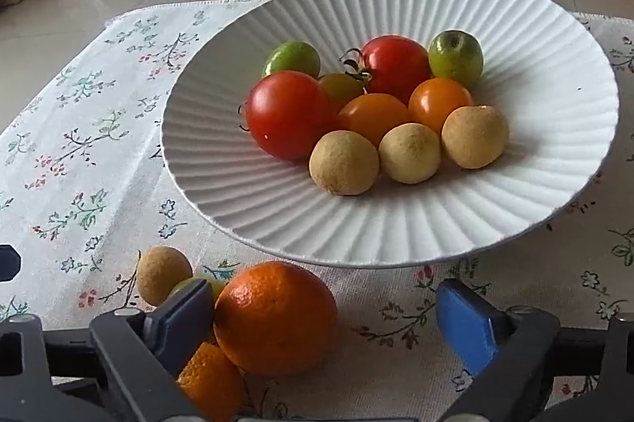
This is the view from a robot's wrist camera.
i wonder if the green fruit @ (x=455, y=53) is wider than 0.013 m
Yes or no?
yes
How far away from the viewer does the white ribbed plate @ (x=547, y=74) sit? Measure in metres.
0.204 m
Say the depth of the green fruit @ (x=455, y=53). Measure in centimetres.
20.5 cm
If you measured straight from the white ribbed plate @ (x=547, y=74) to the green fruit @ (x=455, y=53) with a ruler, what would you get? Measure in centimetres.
4.6 cm
